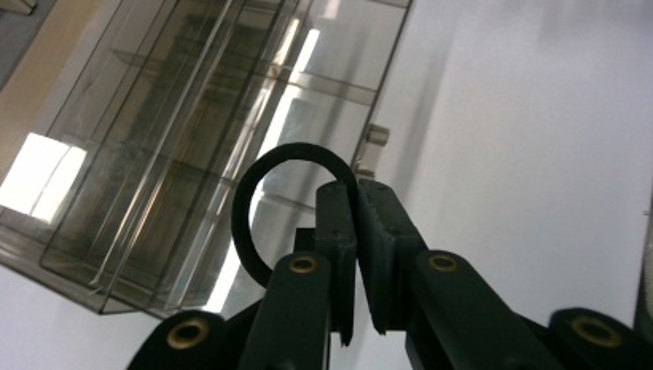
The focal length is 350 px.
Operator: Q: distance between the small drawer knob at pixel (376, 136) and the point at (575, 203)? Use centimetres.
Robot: 15
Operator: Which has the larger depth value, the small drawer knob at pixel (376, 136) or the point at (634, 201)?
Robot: point at (634, 201)
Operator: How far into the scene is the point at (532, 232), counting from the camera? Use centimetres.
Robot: 23
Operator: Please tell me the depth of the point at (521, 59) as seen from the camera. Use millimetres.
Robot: 267
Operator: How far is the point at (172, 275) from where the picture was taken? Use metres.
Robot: 0.20
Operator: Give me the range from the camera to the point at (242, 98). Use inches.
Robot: 9
